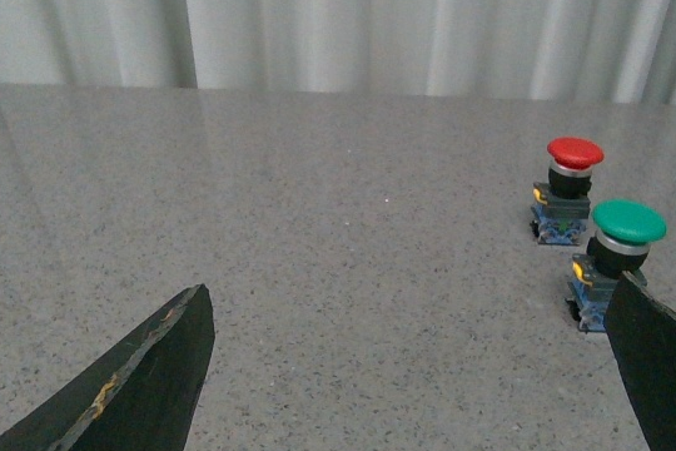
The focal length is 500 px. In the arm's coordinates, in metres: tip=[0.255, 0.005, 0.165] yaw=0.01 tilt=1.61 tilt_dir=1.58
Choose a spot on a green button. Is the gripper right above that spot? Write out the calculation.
Green button: pixel (620, 261)
Going straight down, the gripper lands: below the image
Error right in the image ≈ 0.137 m
Error up in the image ≈ 0.144 m
Image right, in the arm's axes = (cos(yaw), sin(yaw)) = (cos(0.01), sin(0.01)) = (1.000, 0.010)
Image up, in the arm's axes = (-sin(yaw), cos(yaw)) = (-0.010, 1.000)
Move = error right × image right + error up × image up = 0.137 × (1.000, 0.010) + 0.144 × (-0.010, 1.000) = (0.136, 0.145) m
Target = tip + move = (0.255, 0.005) + (0.136, 0.145) = (0.391, 0.150) m
Distance to move = √(0.136² + 0.145²) = 0.199 m
Lined up (within 0.02 m)? 0.199 ≥ 0.02, so no
